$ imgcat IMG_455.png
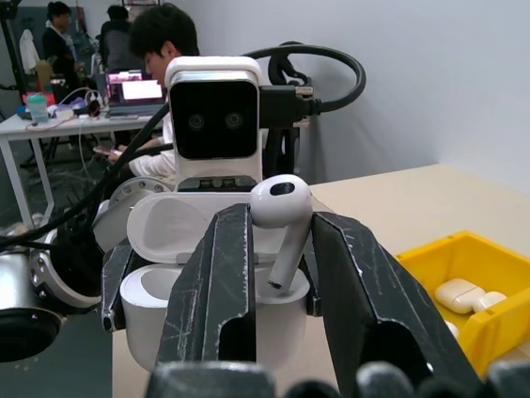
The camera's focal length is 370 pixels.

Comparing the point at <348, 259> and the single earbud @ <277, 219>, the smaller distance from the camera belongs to the point at <348, 259>.
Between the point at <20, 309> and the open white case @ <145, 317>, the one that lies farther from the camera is the point at <20, 309>.
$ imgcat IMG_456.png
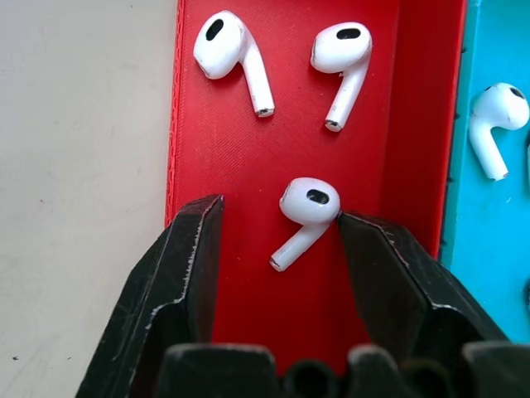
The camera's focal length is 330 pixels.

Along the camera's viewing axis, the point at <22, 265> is 11 centimetres out.
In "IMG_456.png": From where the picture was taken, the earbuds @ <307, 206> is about 10 centimetres away.
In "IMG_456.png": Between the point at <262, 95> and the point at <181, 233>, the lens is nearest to the point at <181, 233>.
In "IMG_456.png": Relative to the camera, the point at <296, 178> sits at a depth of 11 centimetres.
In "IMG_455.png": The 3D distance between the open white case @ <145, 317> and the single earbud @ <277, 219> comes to 5 centimetres.
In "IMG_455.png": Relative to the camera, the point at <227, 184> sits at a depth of 18 centimetres.
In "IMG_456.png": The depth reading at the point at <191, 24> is 10 centimetres.
